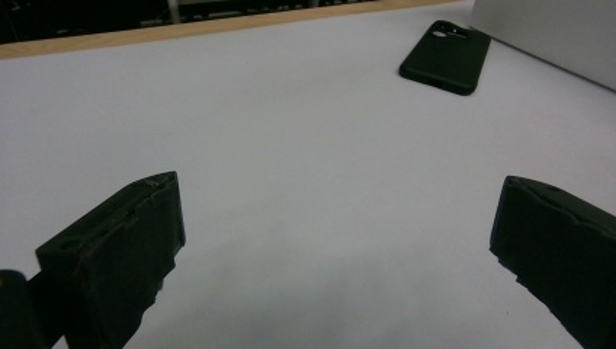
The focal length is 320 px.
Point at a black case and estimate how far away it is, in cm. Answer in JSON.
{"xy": [445, 57], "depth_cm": 33.9}
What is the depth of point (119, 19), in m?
1.41
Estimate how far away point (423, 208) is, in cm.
20.0
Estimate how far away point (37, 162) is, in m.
0.20
